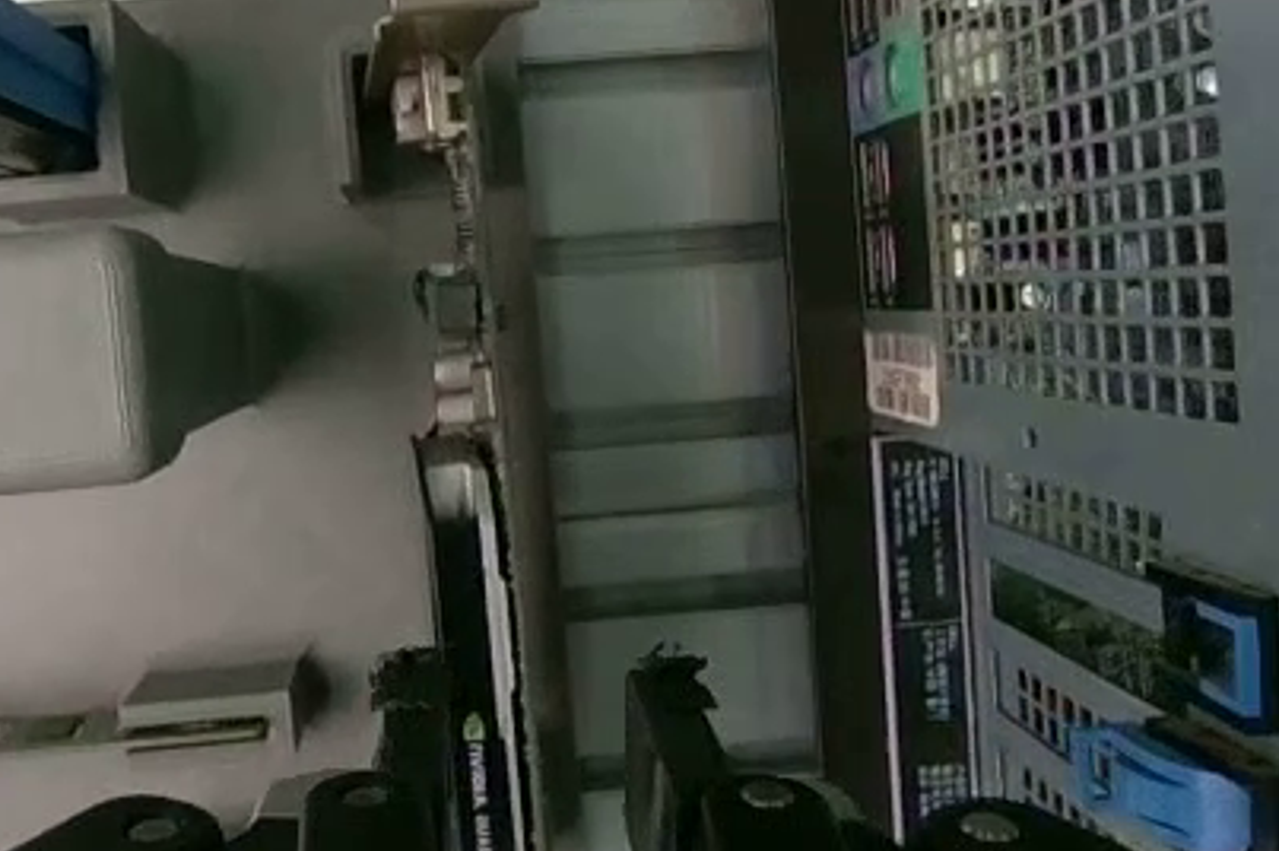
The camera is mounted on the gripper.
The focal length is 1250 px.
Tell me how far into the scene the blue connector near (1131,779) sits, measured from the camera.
15.8 cm
